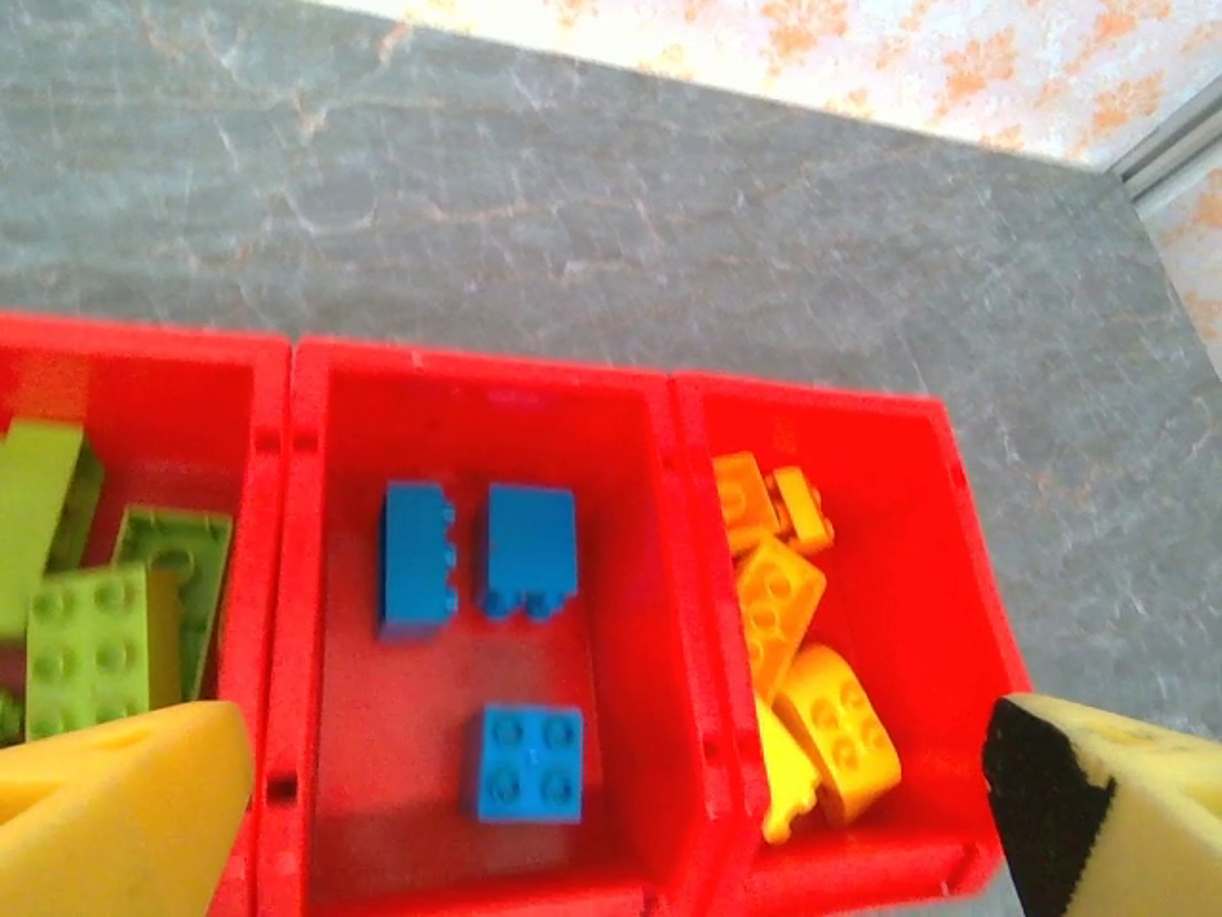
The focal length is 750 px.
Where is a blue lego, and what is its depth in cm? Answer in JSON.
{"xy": [527, 746], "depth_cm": 23.2}
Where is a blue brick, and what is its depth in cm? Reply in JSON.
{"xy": [417, 514], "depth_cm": 25.7}
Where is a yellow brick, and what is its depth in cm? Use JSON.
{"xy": [825, 707], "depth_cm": 29.1}
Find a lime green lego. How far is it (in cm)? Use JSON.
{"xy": [180, 543], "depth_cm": 24.0}
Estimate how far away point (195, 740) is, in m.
0.085
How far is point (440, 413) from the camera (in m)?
0.249
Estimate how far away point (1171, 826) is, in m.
0.062
